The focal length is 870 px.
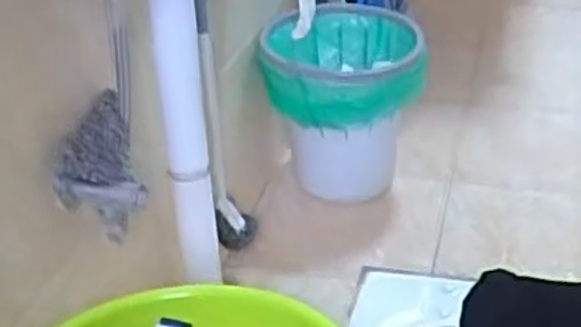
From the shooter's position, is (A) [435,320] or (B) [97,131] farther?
(A) [435,320]

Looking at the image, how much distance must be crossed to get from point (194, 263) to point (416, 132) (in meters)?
0.647

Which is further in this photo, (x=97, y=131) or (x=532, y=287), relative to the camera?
(x=97, y=131)

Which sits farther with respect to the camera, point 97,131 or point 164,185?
point 164,185

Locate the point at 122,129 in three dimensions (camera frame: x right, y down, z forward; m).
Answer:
(-0.166, -0.033, 0.885)

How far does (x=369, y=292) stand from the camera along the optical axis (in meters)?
1.238

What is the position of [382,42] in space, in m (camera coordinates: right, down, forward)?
(0.156, -0.202, 1.464)

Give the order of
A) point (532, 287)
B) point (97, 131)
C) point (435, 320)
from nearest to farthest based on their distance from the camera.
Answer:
point (532, 287) < point (97, 131) < point (435, 320)

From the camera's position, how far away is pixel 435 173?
1535 mm

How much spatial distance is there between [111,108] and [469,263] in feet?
2.270

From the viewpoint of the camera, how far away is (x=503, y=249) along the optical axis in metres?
1.400

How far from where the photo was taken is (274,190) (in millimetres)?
1414

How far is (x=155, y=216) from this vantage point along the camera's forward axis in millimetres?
998

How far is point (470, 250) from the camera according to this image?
1368 mm

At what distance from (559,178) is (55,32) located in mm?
993

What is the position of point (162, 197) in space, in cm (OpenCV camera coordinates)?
(-14.4, 3.9, 99.5)

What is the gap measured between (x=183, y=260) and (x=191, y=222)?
0.046m

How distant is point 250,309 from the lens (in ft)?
2.671

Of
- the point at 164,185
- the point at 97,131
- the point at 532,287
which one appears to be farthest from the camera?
the point at 164,185

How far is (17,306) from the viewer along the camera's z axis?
79.1cm

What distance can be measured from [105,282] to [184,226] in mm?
110

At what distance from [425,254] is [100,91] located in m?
0.658

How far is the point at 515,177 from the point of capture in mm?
1475
